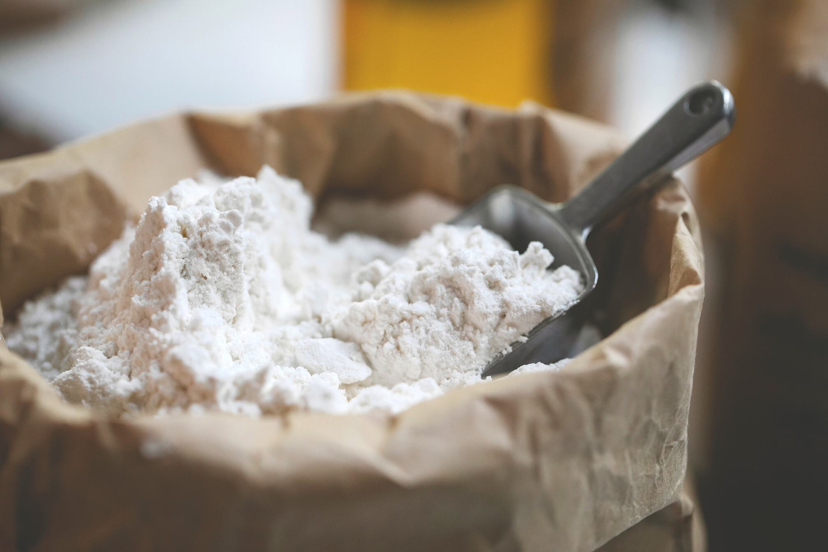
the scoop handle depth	350 mm
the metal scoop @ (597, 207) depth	362 mm
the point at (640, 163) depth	355 mm
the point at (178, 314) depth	292 mm
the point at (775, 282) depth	414 mm
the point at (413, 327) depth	318 mm
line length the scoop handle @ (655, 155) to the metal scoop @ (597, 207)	33 mm
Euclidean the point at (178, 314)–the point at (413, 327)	90 mm
